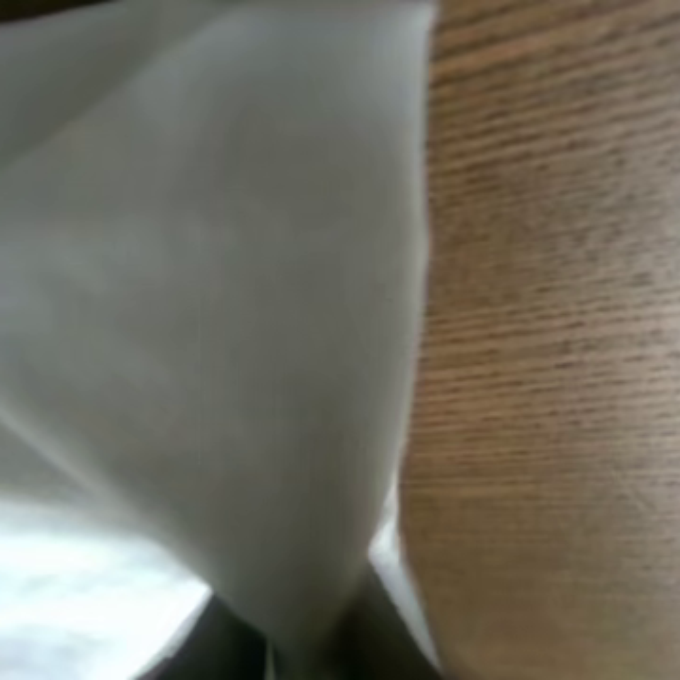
Image vertical correction to aim the gripper at the white cloth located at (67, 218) - up
TCP lateral offset to the white cloth - 3.7 centimetres to the left
the white cloth forward offset from fingertips along the gripper's axis - 2.2 centimetres
